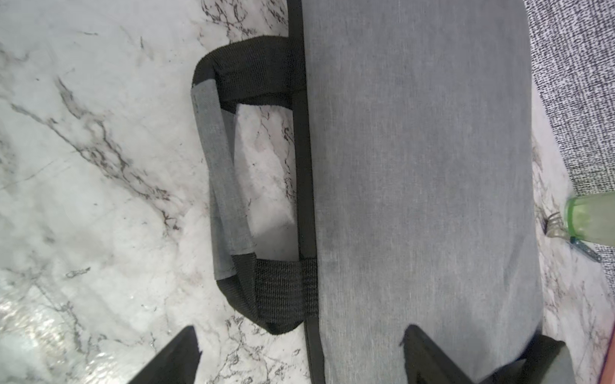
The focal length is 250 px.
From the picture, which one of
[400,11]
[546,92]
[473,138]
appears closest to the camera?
[400,11]

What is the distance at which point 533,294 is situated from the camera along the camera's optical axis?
0.913 ft

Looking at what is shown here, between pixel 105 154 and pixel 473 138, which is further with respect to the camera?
pixel 473 138

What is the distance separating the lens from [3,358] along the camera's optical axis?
0.117m

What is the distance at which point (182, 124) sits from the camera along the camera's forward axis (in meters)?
0.160

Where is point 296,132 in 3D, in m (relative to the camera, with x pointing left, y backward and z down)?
(0.008, -0.173, -0.038)

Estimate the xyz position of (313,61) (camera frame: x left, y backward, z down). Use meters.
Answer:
(-0.004, -0.163, -0.078)

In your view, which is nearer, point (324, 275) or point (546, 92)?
point (324, 275)

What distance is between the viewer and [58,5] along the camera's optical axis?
133 mm

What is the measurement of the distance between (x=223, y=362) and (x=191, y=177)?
118 millimetres

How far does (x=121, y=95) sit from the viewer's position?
0.145 m

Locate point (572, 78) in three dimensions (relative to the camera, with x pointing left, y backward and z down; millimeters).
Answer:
(-375, -383, -152)

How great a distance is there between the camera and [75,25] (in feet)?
0.446

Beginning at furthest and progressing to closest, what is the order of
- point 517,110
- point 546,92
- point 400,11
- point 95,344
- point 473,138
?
point 546,92 > point 517,110 > point 473,138 > point 400,11 > point 95,344

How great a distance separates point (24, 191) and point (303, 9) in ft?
0.616

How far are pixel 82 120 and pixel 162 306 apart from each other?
0.112 meters

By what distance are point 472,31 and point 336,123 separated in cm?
14.2

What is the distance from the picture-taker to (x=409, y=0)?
179 mm

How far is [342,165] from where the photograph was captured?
0.530 ft

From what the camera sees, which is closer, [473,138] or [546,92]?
[473,138]

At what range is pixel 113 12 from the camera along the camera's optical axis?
5.69 inches

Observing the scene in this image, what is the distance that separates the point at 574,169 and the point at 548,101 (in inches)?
4.74

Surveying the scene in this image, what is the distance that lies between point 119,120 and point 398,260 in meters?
0.191
